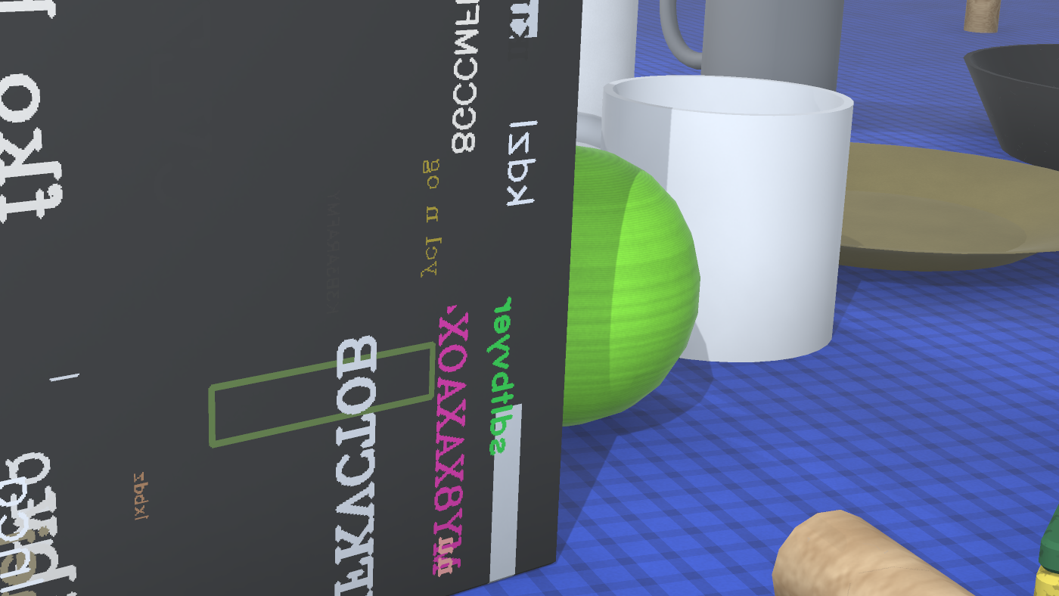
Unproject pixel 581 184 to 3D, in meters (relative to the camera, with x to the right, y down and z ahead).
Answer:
(0.013, -0.029, 0.431)

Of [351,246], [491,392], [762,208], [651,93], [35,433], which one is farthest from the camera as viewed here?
[651,93]

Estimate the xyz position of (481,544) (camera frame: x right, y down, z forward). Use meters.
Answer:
(-0.010, 0.052, 0.360)

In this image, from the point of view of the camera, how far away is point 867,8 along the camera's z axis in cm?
157.8

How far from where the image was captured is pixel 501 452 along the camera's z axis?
1.172 feet

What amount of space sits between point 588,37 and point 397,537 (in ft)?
1.63

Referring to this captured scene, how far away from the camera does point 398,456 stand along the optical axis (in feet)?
1.11

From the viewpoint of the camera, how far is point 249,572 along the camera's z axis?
12.73 inches

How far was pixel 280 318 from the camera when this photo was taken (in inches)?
12.35

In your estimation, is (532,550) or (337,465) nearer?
(337,465)

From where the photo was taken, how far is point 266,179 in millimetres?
305

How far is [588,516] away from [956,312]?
233mm

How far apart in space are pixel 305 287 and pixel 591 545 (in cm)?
10.8

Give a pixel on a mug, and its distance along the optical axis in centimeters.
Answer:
(743, 200), 50.9 centimeters

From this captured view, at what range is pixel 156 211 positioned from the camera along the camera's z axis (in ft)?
0.96

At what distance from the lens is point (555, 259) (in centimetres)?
35.4

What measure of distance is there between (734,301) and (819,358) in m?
0.04

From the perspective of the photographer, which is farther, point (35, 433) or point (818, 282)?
point (818, 282)
